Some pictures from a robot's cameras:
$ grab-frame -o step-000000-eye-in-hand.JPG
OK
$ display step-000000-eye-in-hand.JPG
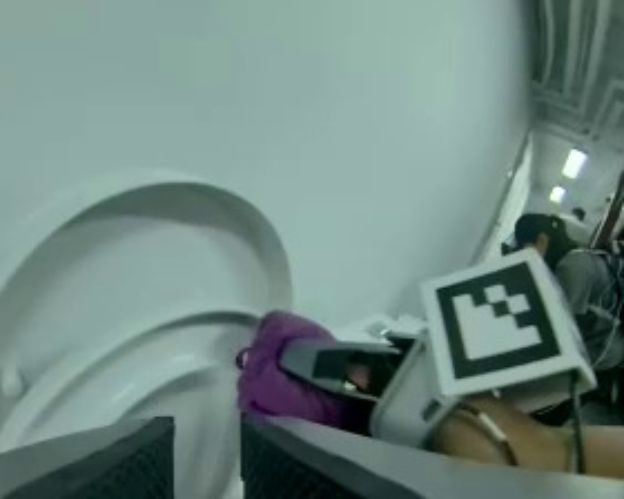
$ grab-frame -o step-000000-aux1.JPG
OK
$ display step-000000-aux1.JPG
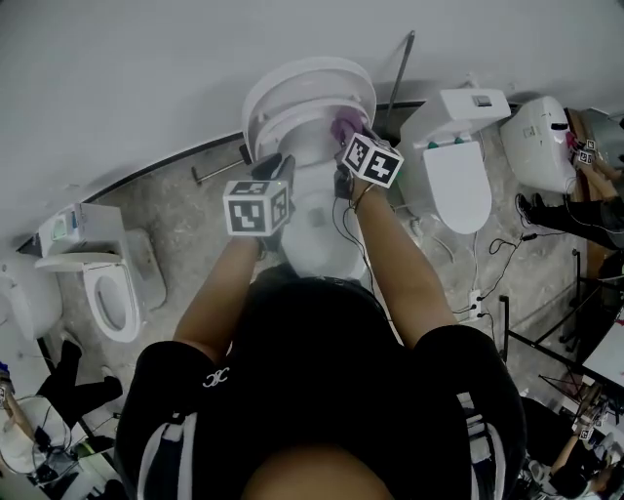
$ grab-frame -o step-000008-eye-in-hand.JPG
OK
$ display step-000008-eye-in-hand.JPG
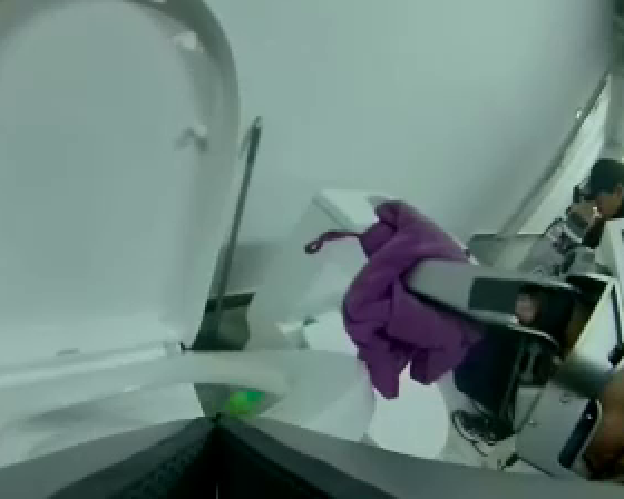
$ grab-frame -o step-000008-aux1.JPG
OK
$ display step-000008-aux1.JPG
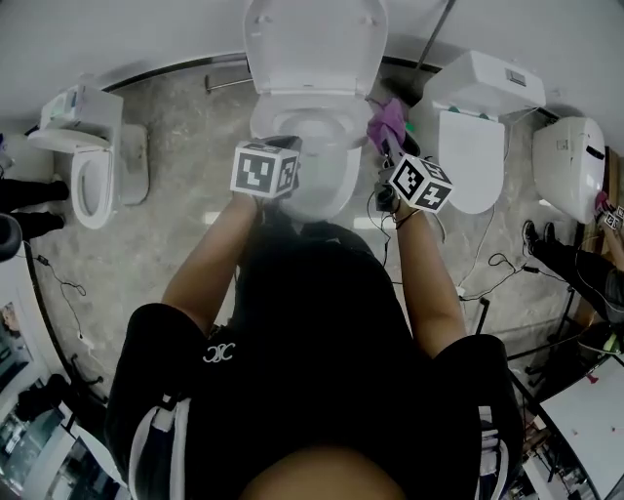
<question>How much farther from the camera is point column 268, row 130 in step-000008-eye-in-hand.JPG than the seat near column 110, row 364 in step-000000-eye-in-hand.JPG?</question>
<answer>65.8 centimeters</answer>
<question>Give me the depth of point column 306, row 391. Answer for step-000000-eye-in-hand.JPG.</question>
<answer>23.3 centimeters</answer>
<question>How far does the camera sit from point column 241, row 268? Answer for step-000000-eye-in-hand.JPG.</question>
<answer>35.4 centimeters</answer>
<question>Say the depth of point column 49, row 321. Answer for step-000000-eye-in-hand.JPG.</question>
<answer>19.6 centimeters</answer>
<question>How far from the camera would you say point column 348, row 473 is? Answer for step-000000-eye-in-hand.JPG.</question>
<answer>7.2 centimeters</answer>
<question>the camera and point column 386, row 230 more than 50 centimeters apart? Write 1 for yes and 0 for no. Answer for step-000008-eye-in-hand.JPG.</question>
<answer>0</answer>
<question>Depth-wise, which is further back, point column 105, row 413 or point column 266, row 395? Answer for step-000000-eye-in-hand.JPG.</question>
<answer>Point column 266, row 395</answer>
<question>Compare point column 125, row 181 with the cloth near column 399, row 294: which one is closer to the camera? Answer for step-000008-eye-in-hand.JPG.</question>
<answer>The cloth near column 399, row 294</answer>
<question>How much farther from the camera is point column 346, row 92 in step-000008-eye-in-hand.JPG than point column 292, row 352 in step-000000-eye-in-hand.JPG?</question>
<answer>69.5 centimeters</answer>
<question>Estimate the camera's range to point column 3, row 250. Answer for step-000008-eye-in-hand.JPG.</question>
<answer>29.0 centimeters</answer>
